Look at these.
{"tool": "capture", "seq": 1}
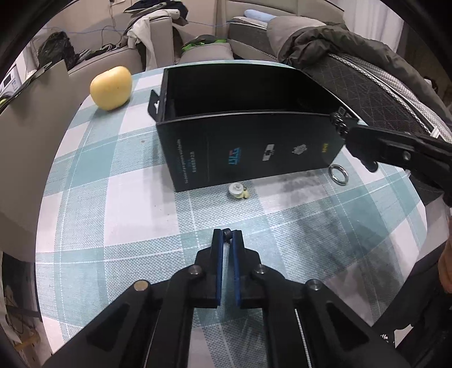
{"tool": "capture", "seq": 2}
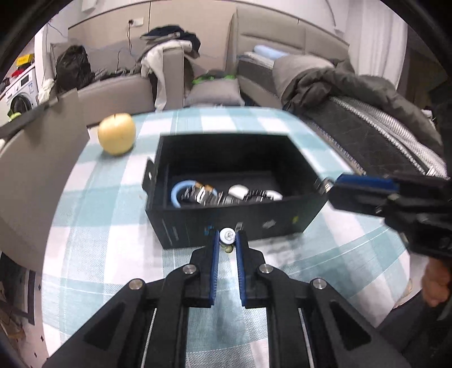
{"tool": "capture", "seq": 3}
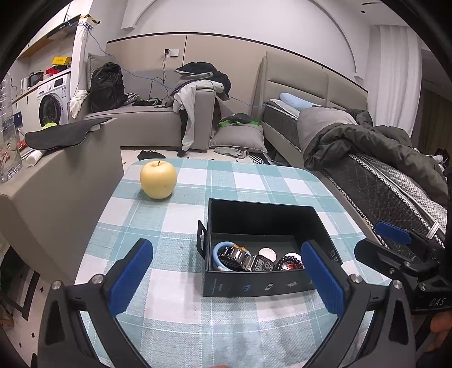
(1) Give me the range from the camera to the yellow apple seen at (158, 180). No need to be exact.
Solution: 30 centimetres
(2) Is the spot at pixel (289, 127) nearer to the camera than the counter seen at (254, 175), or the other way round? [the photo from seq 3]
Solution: the counter seen at (254, 175)
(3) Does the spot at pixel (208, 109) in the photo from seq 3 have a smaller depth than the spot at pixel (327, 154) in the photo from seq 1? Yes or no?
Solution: no
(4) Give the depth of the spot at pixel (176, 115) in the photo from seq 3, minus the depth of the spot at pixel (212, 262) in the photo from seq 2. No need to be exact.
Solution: 106 centimetres
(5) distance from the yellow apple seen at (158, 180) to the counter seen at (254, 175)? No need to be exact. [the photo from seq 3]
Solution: 27 centimetres
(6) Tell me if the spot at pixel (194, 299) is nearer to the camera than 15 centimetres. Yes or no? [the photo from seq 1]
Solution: yes
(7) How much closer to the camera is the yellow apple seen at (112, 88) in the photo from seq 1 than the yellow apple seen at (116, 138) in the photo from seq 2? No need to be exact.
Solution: 6 centimetres
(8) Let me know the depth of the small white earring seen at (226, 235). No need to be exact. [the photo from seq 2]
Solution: 12 centimetres
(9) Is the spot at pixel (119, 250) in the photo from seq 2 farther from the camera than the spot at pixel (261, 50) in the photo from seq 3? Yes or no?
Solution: no
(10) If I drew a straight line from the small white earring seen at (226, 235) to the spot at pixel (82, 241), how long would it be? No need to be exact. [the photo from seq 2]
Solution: 19 centimetres
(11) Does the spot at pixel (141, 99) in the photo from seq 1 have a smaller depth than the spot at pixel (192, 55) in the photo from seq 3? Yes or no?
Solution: yes
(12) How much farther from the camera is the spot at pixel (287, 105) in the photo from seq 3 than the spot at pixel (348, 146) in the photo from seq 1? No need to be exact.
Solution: 132 centimetres
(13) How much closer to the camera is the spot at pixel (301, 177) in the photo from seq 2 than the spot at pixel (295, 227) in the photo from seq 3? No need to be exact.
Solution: 9 centimetres
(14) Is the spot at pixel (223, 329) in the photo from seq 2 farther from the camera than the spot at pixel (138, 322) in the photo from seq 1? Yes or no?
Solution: yes
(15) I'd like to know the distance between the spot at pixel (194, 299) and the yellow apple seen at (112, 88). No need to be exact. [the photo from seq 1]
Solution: 28 centimetres
